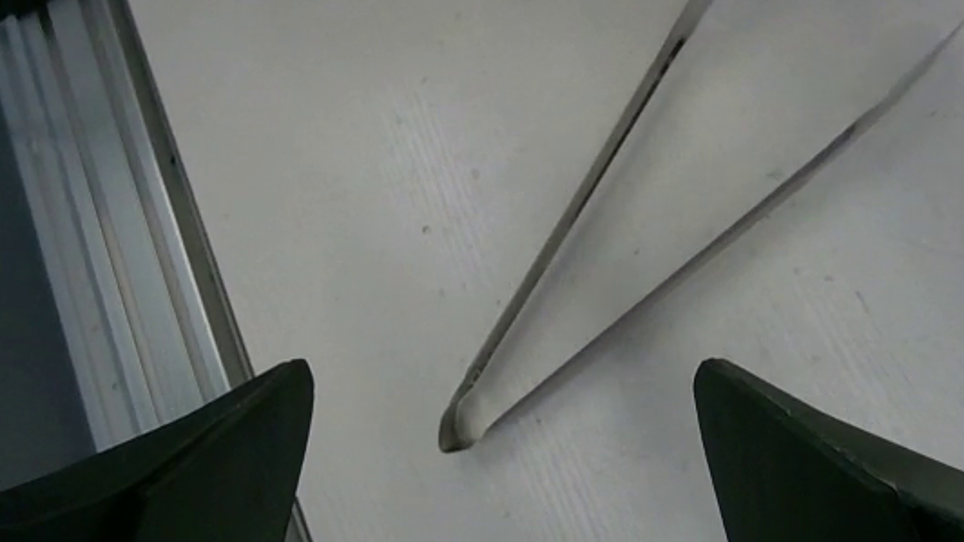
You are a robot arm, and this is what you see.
<question>how far ahead along the gripper direction is the aluminium rail near column 115, row 178</question>
<answer>Roughly 0.211 m.</answer>
<question>How far across, left or right, is the aluminium rail near column 115, row 178 from the jaws?</question>
<answer>0.223 m to the left, more or less.</answer>
